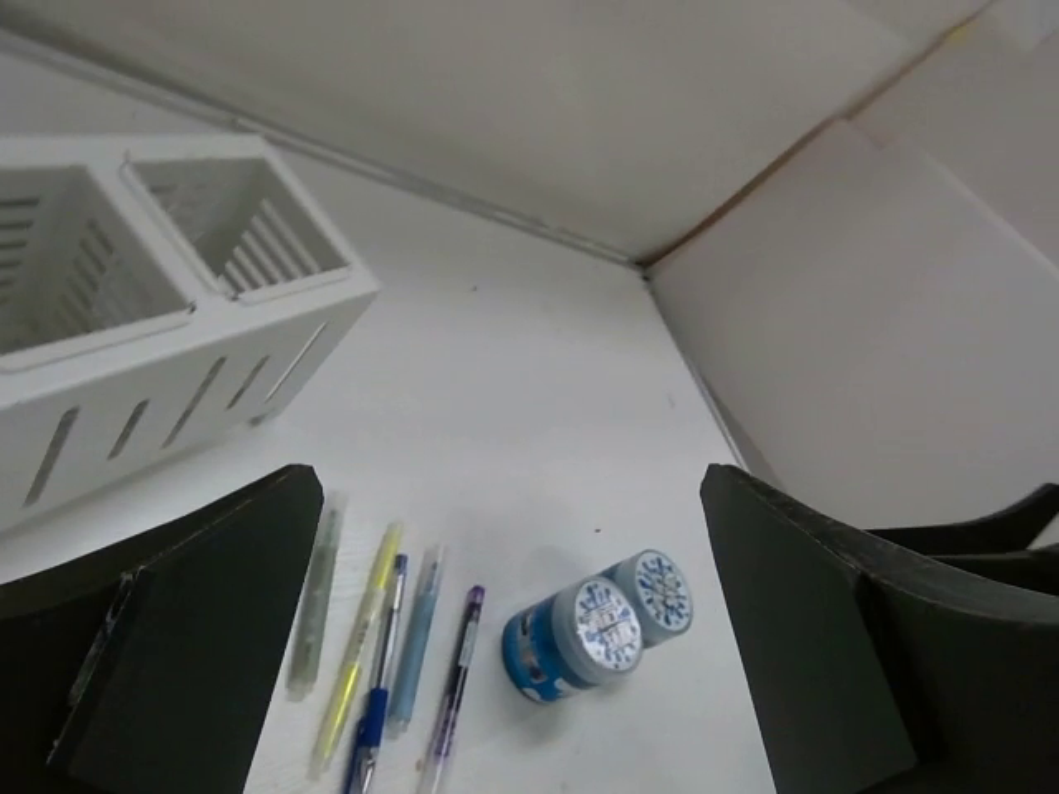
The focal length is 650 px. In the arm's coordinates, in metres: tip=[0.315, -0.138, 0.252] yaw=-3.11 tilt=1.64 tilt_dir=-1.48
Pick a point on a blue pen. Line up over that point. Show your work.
Blue pen: pixel (406, 685)
Going straight down, the gripper lands at: (172, 740)
Offset right in the image ≈ 0.111 m
Offset up in the image ≈ 0.051 m
Image right, in the arm's axes = (cos(yaw), sin(yaw)) = (cos(-3.11), sin(-3.11)) = (-1.000, -0.032)
Image up, in the arm's axes = (-sin(yaw), cos(yaw)) = (0.032, -1.000)
Move = offset right × image right + offset up × image up = 0.111 × (-1.000, -0.032) + 0.051 × (0.032, -1.000) = (-0.109, -0.055) m
New position = tip + move = (0.315, -0.138) + (-0.109, -0.055) = (0.206, -0.193) m
Distance to move = √((-0.109)² + (-0.055)²) = 0.122 m
Already lined up (within 0.02 m)? 0.122 ≥ 0.02, so no
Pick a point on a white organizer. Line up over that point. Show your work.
White organizer: pixel (177, 282)
Going straight down, the gripper lands at: (172, 740)
Offset right in the image ≈ -0.085 m
Offset up in the image ≈ 0.120 m
Image right, in the arm's axes = (cos(yaw), sin(yaw)) = (cos(-3.11), sin(-3.11)) = (-1.000, -0.032)
Image up, in the arm's axes = (-sin(yaw), cos(yaw)) = (0.032, -1.000)
Move = offset right × image right + offset up × image up = -0.085 × (-1.000, -0.032) + 0.120 × (0.032, -1.000) = (0.089, -0.117) m
New position = tip + move = (0.315, -0.138) + (0.089, -0.117) = (0.404, -0.255) m
Distance to move = √(0.089² + (-0.117)²) = 0.147 m
Already lined up (within 0.02 m)? 0.147 ≥ 0.02, so no
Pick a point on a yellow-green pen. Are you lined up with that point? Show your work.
Yellow-green pen: pixel (369, 611)
Going straight down, the gripper lands at: (172, 740)
Offset right in the image ≈ 0.081 m
Offset up in the image ≈ 0.086 m
Image right, in the arm's axes = (cos(yaw), sin(yaw)) = (cos(-3.11), sin(-3.11)) = (-1.000, -0.032)
Image up, in the arm's axes = (-sin(yaw), cos(yaw)) = (0.032, -1.000)
Move = offset right × image right + offset up × image up = 0.081 × (-1.000, -0.032) + 0.086 × (0.032, -1.000) = (-0.078, -0.089) m
New position = tip + move = (0.315, -0.138) + (-0.078, -0.089) = (0.237, -0.227) m
Distance to move = √((-0.078)² + (-0.089)²) = 0.118 m
Lined up (within 0.02 m)? 0.118 ≥ 0.02, so no
